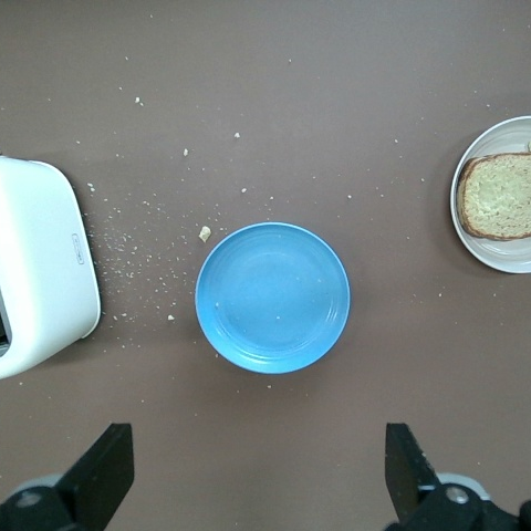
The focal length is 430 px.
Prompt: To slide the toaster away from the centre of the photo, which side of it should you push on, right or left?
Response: right

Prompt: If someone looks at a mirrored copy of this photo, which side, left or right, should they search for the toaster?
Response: right

